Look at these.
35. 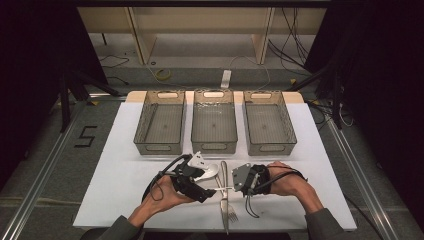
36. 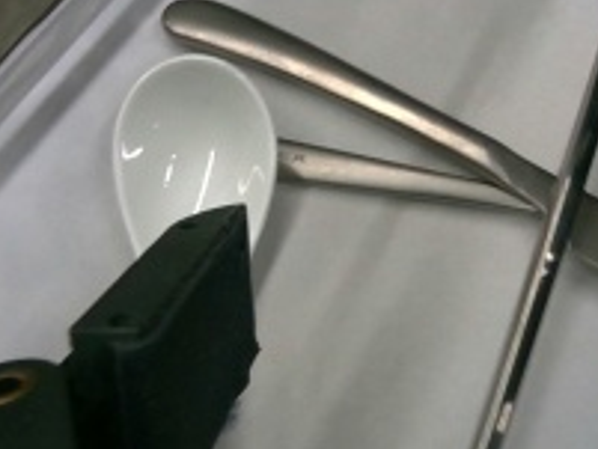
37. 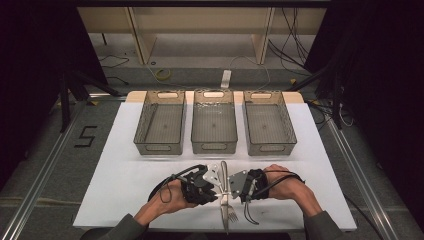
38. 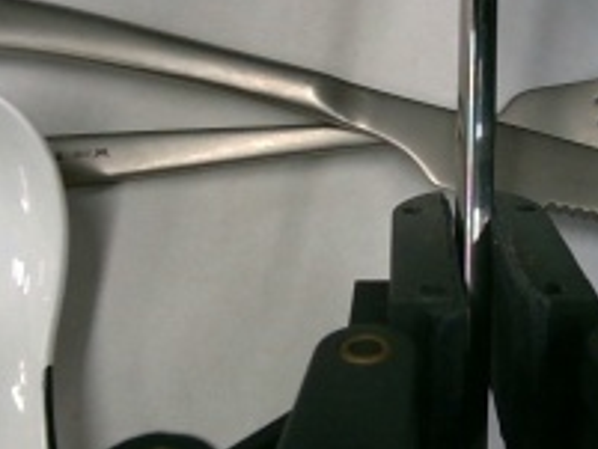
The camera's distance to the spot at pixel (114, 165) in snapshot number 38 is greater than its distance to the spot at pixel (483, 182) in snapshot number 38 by 7.2 cm.
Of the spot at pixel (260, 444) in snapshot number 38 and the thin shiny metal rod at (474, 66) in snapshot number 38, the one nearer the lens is the spot at pixel (260, 444) in snapshot number 38.
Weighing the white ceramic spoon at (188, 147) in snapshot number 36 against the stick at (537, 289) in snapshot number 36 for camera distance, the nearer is the stick.
